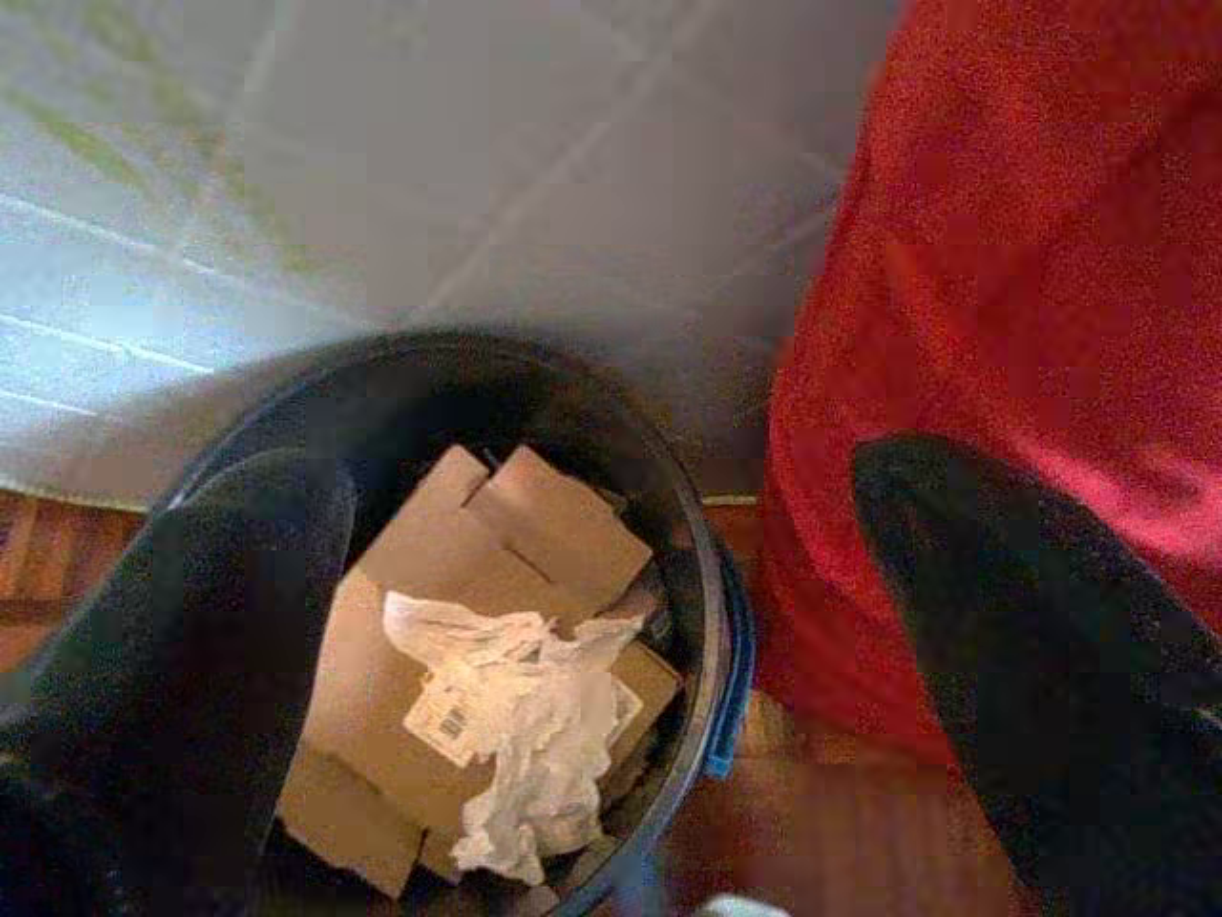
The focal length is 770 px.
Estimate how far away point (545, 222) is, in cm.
33.7
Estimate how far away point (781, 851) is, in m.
0.56
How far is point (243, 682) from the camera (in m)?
0.07
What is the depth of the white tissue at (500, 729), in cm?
43.4
